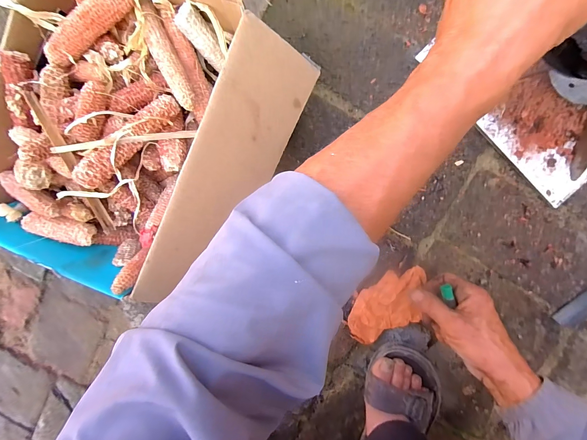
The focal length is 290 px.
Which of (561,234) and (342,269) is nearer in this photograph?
(342,269)

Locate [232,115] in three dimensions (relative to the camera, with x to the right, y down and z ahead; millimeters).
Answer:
(-66, -115, 322)

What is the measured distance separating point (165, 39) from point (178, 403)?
0.381 meters

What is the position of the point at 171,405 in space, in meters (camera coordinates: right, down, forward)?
(-0.048, 0.073, 0.115)

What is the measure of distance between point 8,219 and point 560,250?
0.746 m

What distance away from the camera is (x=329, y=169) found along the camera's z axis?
152 mm

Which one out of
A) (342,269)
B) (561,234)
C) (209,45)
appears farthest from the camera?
(561,234)

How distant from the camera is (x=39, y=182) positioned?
1.051 feet

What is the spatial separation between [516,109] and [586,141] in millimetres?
96

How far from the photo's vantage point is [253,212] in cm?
14.9

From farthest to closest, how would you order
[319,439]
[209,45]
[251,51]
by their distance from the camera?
[319,439]
[209,45]
[251,51]

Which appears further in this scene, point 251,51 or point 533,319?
point 533,319

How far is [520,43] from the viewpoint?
142 mm

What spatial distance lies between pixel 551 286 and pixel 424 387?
0.249m

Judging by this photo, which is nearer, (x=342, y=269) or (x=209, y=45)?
(x=342, y=269)

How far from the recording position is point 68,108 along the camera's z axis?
12.86 inches

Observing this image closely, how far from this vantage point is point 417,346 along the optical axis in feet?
1.515

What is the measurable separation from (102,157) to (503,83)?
0.353 m

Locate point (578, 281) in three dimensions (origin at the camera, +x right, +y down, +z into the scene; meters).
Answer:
(0.435, 0.094, 0.447)

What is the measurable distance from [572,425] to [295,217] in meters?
0.349

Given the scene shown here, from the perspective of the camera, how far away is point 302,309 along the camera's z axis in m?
0.140

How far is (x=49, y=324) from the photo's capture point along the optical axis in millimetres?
510

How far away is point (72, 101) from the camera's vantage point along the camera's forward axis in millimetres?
330
